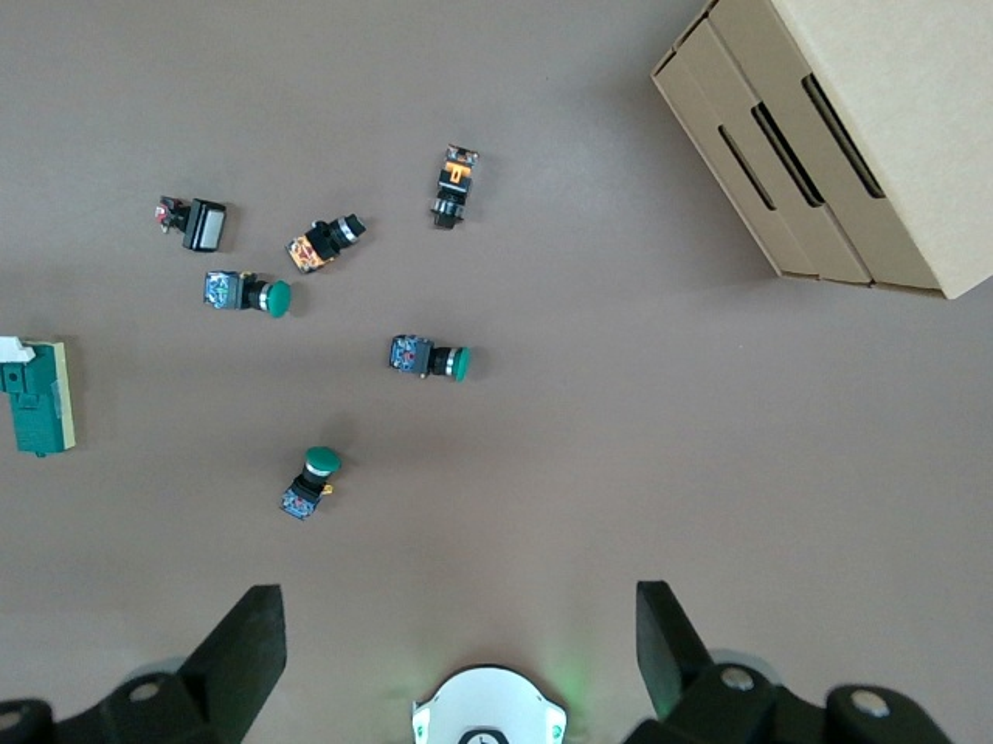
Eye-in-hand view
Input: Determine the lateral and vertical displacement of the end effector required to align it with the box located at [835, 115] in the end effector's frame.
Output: right: 21.5 cm / up: 19.2 cm
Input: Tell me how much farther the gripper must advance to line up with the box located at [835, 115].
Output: 21.6 cm
